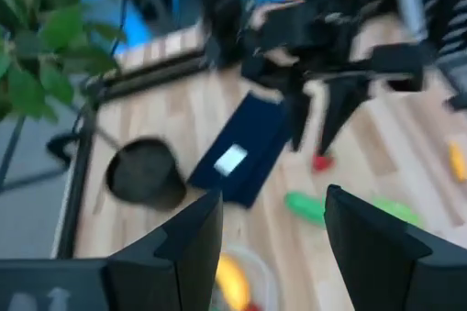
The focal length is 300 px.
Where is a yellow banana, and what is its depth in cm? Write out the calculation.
Position in the image: (232, 282)
Edges: (219, 288), (244, 276)
Apparent size = √((244 − 219)² + (288 − 276)²) = 28 px
Physical size ≈ 3.8 cm
Depth = focal length × physical size / apparent size = 300 × 3.8 / 28 = 40.7 cm
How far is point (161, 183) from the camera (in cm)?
45.2
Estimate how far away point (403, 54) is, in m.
0.234
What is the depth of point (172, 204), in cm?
51.3
